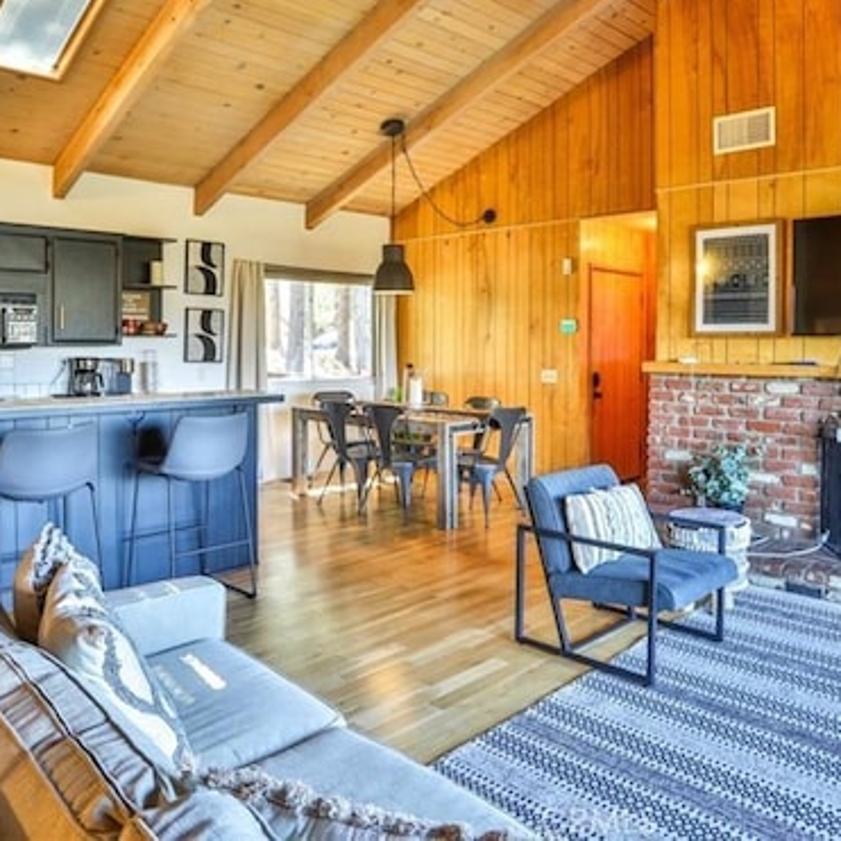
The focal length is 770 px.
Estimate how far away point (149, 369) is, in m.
6.703
